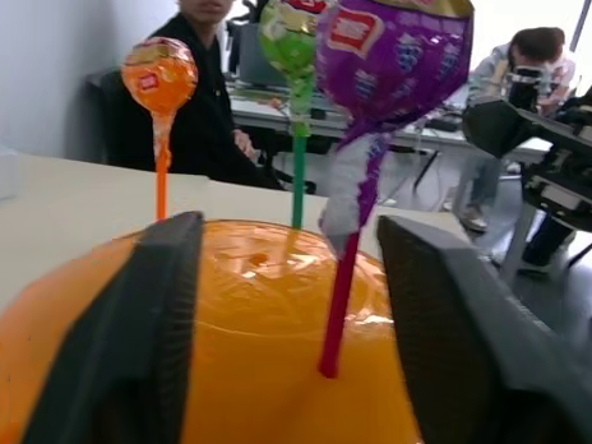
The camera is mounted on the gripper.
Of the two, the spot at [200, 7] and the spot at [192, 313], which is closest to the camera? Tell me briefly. The spot at [192, 313] is in front.
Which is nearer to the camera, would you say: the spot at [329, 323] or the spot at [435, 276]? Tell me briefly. The spot at [435, 276], by the look of it.
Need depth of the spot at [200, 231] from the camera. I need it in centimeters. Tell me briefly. Close to 9.5 centimetres.
